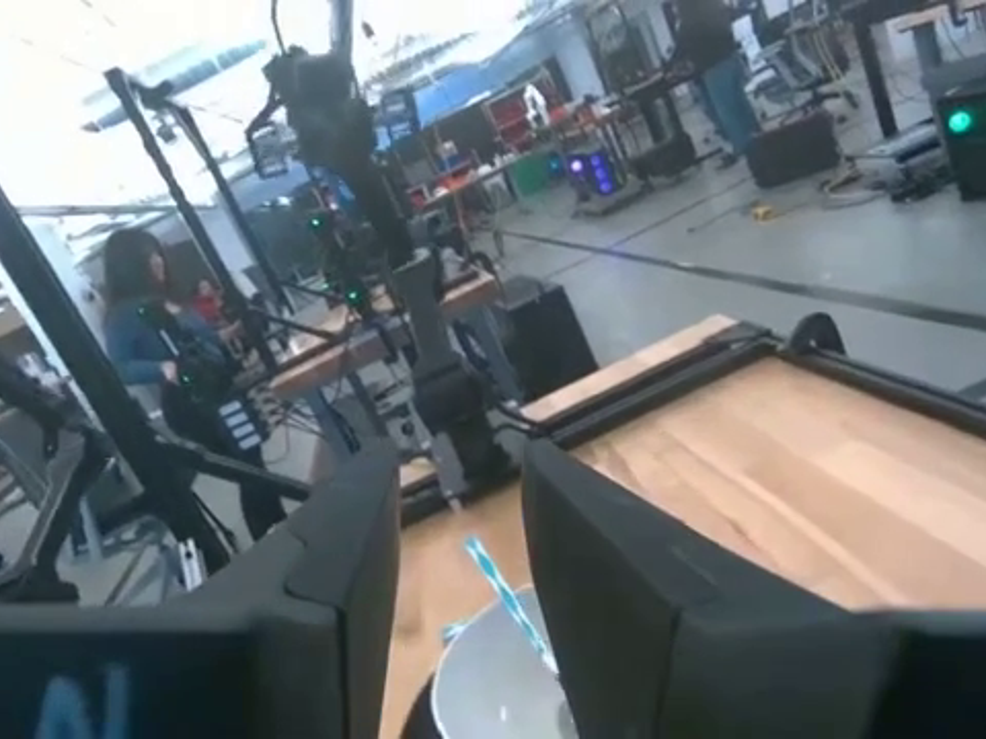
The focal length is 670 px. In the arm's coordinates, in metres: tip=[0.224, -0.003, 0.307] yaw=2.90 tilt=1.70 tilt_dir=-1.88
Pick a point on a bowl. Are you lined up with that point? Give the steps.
Bowl: at (496, 694)
Going straight down, the gripper lands: below the image
Error right in the image ≈ -0.074 m
Error up in the image ≈ 0.289 m
Image right, in the arm's axes = (cos(yaw), sin(yaw)) = (cos(2.90), sin(2.90)) = (-0.971, 0.239)
Image up, in the arm's axes = (-sin(yaw), cos(yaw)) = (-0.239, -0.971)
Move = error right × image right + error up × image up = -0.074 × (-0.971, 0.239) + 0.289 × (-0.239, -0.971) = (0.003, -0.298) m
Target = tip + move = (0.224, -0.003) + (0.003, -0.298) = (0.227, -0.301) m
Distance to move = √(0.003² + (-0.298)²) = 0.298 m
Lined up (within 0.02 m)? 0.298 ≥ 0.02, so no
